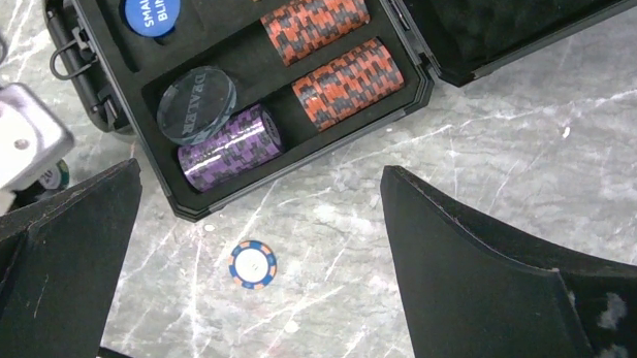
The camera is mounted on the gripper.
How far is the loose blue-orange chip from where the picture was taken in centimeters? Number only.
37.5
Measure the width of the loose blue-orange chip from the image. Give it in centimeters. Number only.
4.0
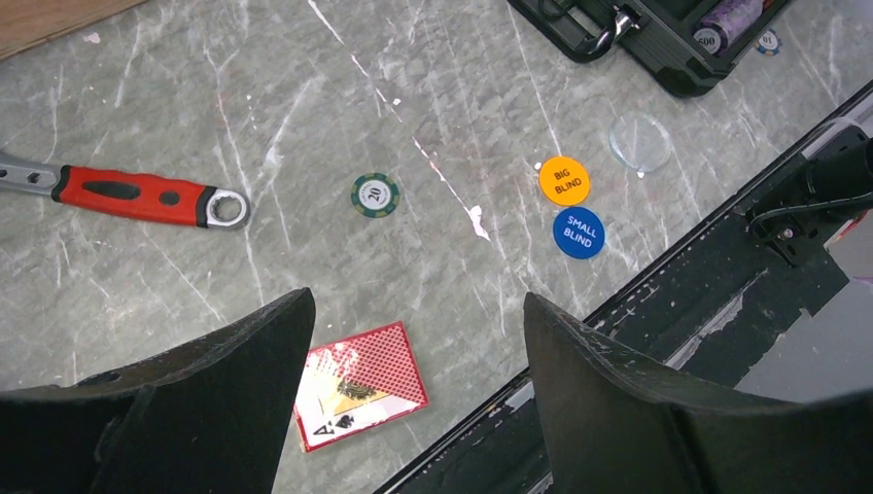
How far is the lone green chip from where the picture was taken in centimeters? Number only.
37.5
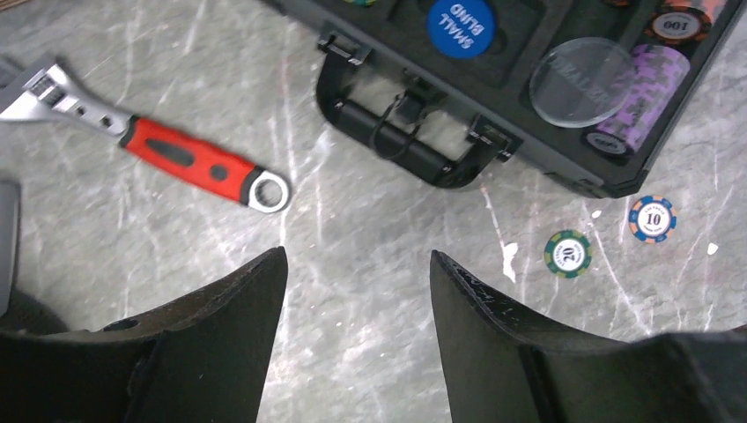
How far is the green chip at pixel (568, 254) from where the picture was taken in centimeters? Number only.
31.5
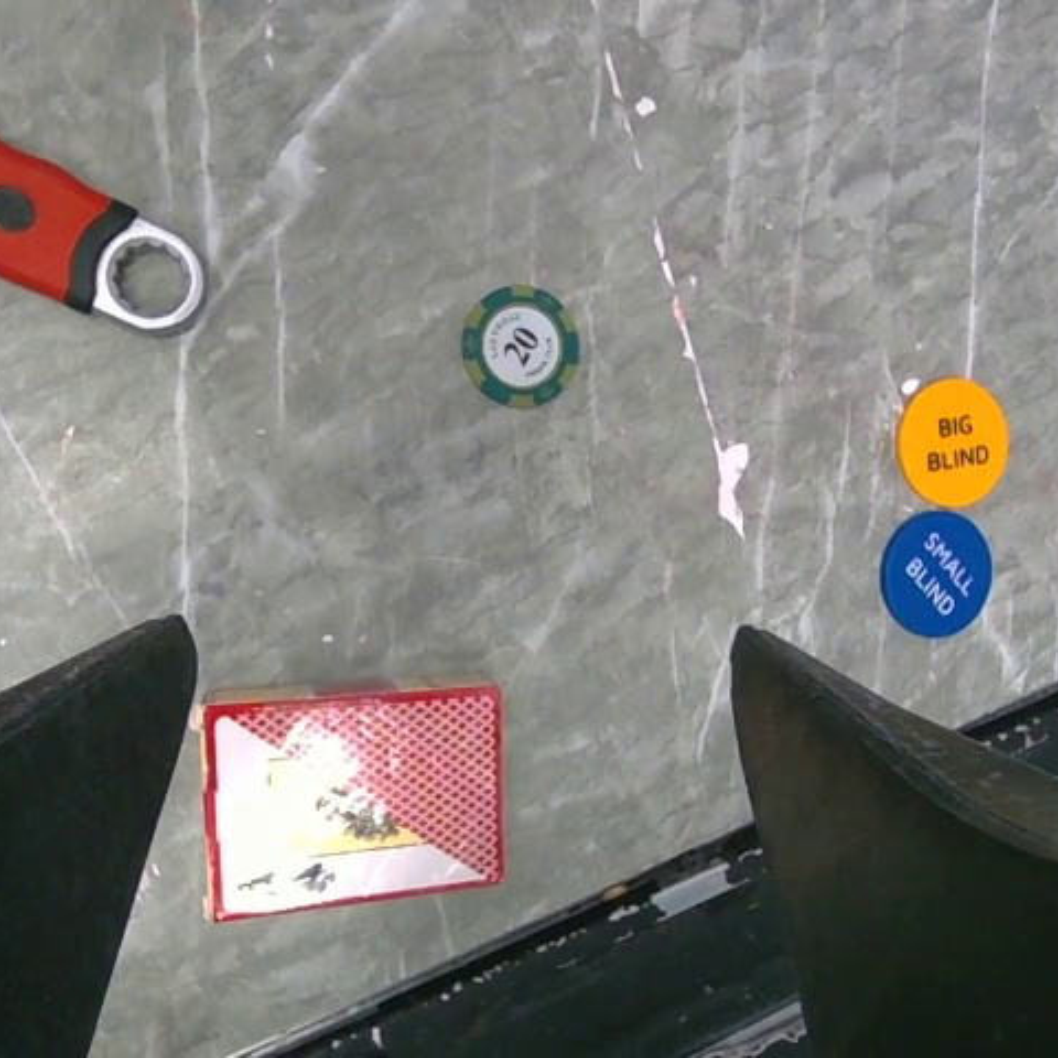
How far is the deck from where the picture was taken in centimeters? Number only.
28.8
